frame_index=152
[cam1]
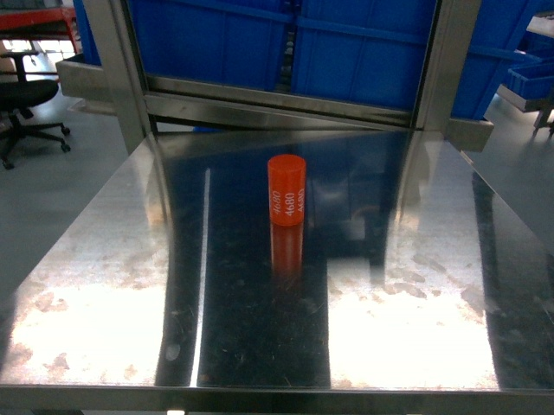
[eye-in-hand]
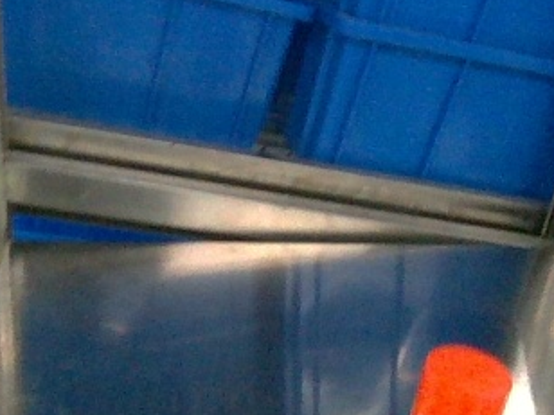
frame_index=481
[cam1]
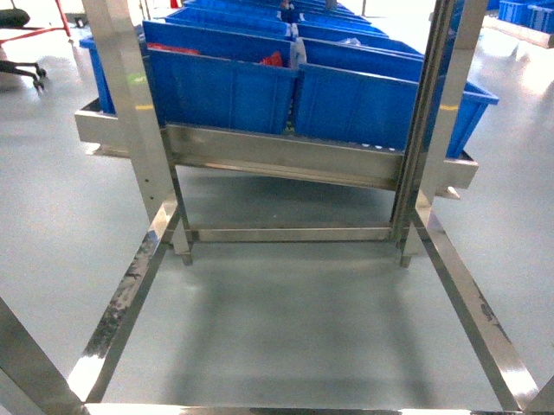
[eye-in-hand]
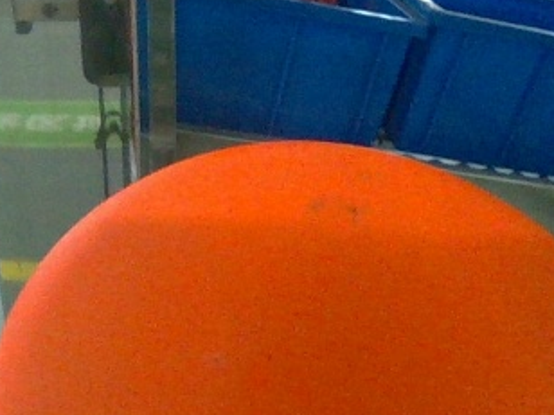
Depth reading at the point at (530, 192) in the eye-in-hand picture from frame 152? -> Approx. 85.4 centimetres.
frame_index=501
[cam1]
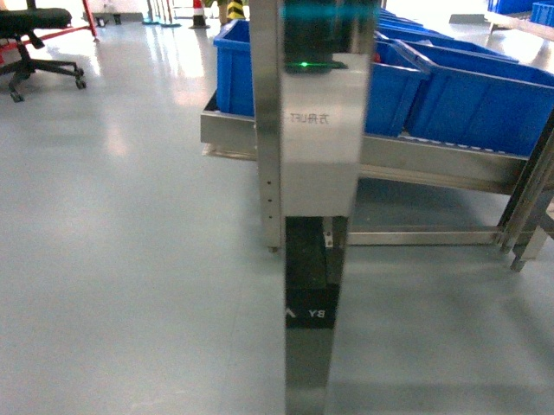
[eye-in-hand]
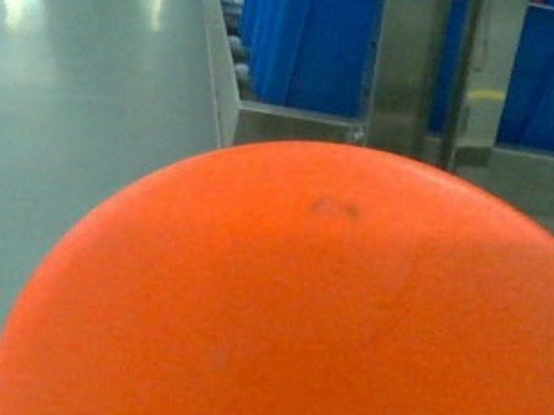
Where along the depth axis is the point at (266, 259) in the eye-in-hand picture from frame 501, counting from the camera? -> Approx. 7.8 centimetres.
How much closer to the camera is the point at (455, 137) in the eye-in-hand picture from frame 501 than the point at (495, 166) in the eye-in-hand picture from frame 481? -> 22.6 centimetres.
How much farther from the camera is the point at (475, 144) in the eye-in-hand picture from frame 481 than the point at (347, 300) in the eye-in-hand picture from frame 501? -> 85.8 centimetres.
